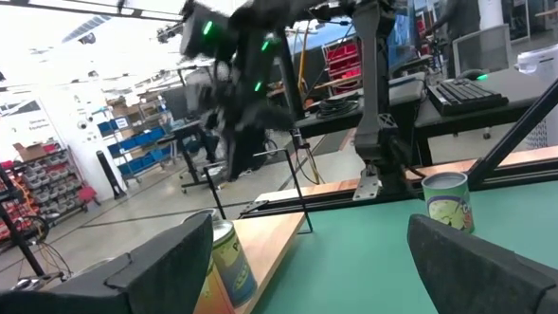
teleop check: sideways distance from claw to the can seen at (x=444, y=185)?
A) 23.1 centimeters right
B) 23.1 centimeters left
A
Compute the distance along the gripper's forward axis from the finger tips to the can seen at (x=444, y=185).
A) 33.2 centimeters
B) 56.6 centimeters
A
